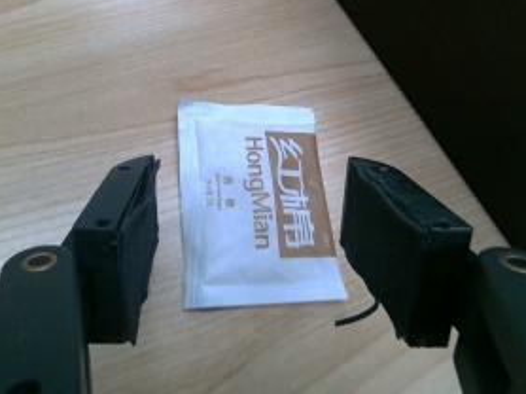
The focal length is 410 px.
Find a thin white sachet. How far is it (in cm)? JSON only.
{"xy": [258, 247], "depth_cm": 12.9}
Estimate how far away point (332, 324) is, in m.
0.124
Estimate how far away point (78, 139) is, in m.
0.135
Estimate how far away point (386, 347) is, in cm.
12.4
